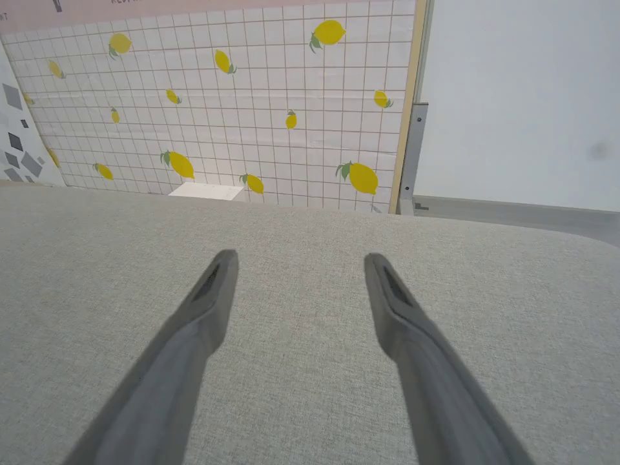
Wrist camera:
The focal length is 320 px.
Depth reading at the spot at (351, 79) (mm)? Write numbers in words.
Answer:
Seven hundred twelve millimetres
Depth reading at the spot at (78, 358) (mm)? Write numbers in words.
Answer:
Two hundred twenty-seven millimetres
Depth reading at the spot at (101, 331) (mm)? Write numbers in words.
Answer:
Two hundred forty-six millimetres
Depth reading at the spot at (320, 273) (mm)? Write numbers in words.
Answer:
Three hundred eight millimetres
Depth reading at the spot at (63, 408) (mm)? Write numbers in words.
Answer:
One hundred ninety-six millimetres
